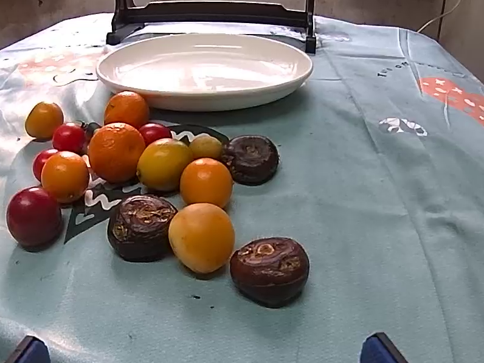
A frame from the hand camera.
From this photo, how wide is the yellow fruit at (199, 231)? about 0.035 m
I want to know how far the yellow fruit at (199, 231) is from the camera. about 0.203 m
Say which is more distant from the camera: the orange at (115, 148) or the white plate. the white plate
